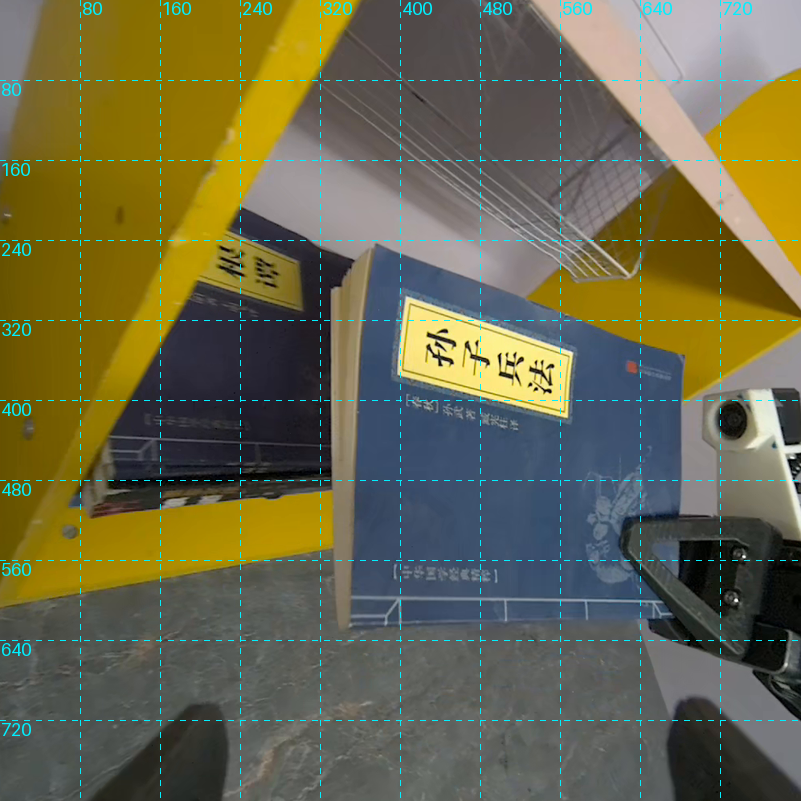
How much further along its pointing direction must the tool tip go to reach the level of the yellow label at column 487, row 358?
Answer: The remaining forward travel before the fingers are even with the yellow label at column 487, row 358 is 0.156 m.
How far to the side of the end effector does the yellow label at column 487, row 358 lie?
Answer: Measured sideways from the fingers, the position of the yellow label at column 487, row 358 is 0.024 m right.
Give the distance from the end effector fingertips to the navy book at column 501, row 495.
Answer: The navy book at column 501, row 495 sits 0.138 m from the gripper's fingertips.
